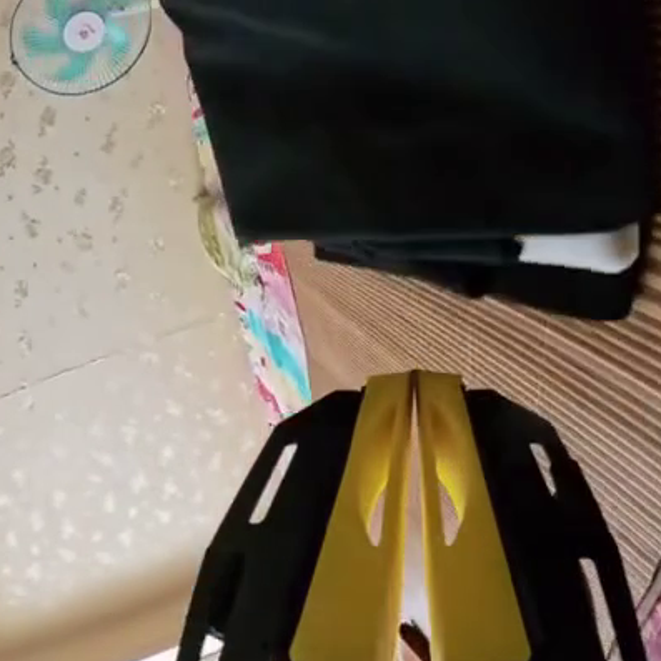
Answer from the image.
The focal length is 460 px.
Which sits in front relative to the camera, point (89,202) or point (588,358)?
point (588,358)
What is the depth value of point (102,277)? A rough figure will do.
4 feet
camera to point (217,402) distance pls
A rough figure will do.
6 feet
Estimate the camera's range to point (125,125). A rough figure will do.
4 feet
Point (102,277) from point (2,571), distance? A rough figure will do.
5 feet
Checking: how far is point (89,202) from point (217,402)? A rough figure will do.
3 feet
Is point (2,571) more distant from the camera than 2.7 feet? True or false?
true
